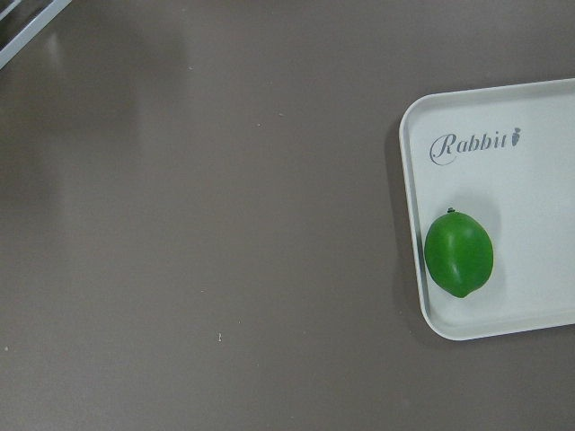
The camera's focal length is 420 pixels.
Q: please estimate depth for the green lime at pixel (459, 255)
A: Roughly 0.338 m.
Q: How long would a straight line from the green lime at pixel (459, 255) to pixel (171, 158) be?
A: Roughly 0.259 m.
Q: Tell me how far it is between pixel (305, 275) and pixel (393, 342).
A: Roughly 0.101 m.
